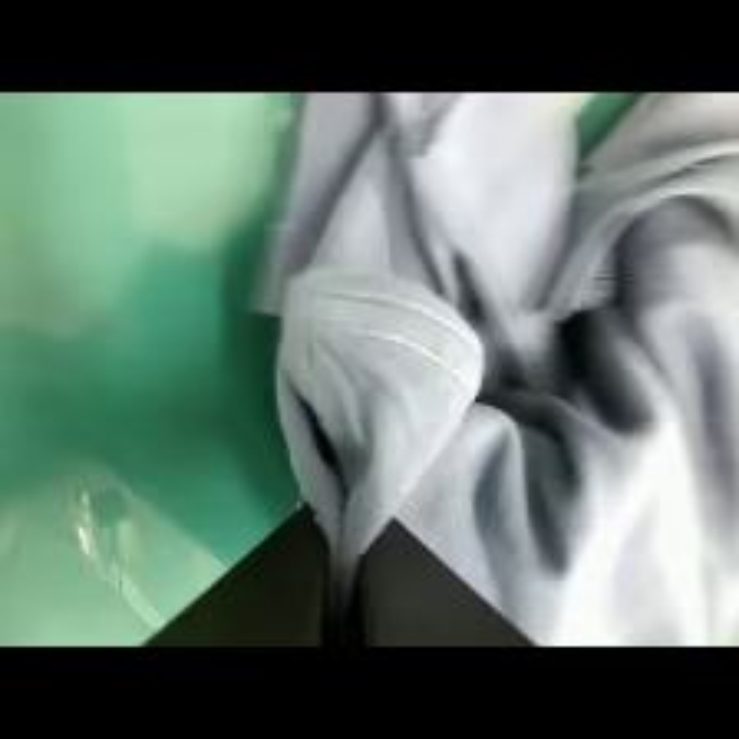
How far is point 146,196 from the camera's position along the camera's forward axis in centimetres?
17.2

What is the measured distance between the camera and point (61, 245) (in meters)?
0.165

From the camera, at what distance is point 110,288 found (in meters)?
0.174

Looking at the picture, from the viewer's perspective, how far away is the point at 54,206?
6.39 inches

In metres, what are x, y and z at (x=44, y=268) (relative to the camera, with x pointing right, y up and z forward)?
(-0.062, 0.024, 0.165)

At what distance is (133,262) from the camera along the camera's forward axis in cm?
17.5

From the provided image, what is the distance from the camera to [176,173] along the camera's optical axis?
0.174 m

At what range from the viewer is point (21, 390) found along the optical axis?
0.557ft

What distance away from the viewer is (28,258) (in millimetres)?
162

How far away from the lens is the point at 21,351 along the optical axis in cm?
16.7
